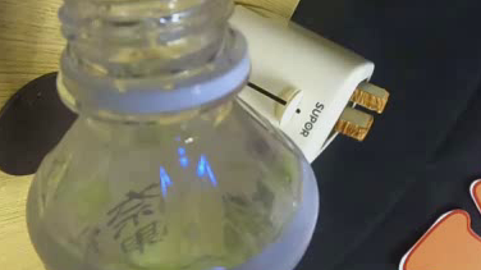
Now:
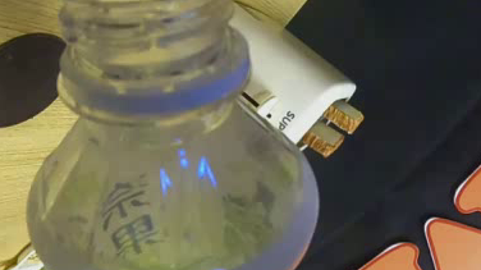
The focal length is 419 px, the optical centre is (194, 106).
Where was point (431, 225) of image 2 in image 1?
[477, 188]
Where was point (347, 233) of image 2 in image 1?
[395, 210]
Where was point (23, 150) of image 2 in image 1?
hidden
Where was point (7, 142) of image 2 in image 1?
hidden
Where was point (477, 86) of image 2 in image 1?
out of view
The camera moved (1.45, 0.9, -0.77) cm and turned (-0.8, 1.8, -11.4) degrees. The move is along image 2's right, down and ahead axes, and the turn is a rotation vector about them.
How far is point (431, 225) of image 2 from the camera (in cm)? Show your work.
Same point in image 1: (477, 188)
Lens distortion: too large to triangulate
Depth ≈ 54.0 cm
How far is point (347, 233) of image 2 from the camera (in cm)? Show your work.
Same point in image 1: (395, 210)
Lens distortion: too large to triangulate
Depth ≈ 59.6 cm
